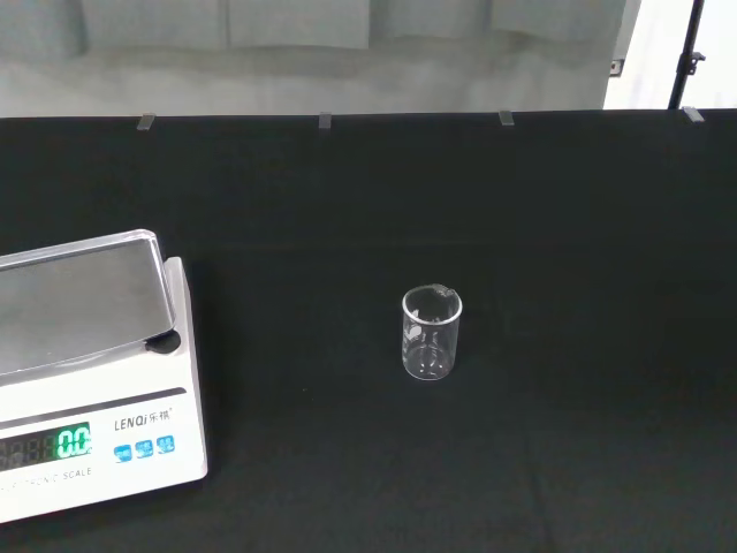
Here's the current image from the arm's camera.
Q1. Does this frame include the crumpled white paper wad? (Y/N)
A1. N

Q2. Estimate the real-world distance between pixel (x=475, y=226) and the scale at pixel (x=85, y=364). In inches, please.
A2. They're about 17.9 in apart.

